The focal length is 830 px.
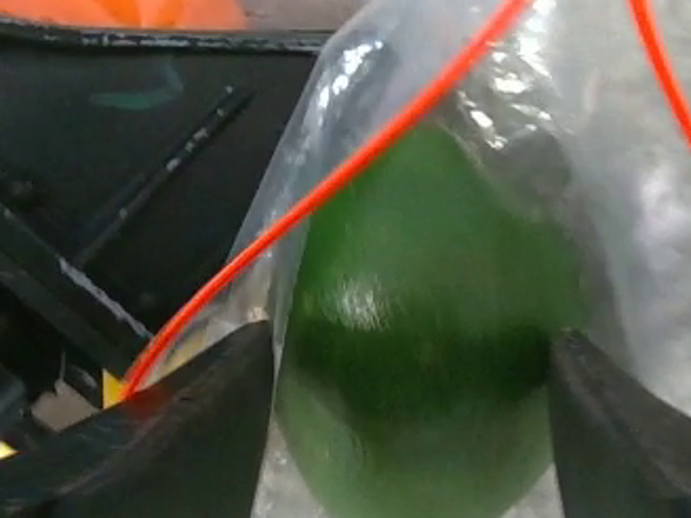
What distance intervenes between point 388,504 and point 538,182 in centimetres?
7.7

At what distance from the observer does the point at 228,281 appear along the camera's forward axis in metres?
0.15

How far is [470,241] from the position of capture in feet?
0.48

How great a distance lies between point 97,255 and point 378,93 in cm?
6.0

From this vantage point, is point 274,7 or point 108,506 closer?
point 108,506

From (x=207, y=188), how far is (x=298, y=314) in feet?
0.10

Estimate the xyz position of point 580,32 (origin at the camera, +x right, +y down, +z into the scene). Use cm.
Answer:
(4.9, -4.7, 16.8)

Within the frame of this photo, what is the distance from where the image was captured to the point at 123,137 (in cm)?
15.7

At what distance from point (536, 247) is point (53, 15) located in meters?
0.12

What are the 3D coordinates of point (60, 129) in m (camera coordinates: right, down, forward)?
(-0.051, -0.023, 0.154)

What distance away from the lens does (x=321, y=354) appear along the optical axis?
0.488 ft

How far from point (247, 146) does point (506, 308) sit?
5.9 cm

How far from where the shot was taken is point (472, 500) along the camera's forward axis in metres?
0.15

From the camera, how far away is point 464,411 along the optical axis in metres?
0.15

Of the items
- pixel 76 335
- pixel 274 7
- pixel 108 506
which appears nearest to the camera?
pixel 108 506

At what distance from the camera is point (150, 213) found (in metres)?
0.16

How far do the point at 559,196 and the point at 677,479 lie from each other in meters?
0.11

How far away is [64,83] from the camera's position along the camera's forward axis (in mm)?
154

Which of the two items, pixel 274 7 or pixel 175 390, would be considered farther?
pixel 274 7

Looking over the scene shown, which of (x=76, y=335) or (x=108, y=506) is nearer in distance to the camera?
(x=108, y=506)

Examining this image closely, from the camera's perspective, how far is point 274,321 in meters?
0.16

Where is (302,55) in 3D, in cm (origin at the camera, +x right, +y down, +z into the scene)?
(-0.8, -4.0, 16.6)

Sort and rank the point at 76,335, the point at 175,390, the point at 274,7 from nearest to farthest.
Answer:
1. the point at 175,390
2. the point at 76,335
3. the point at 274,7
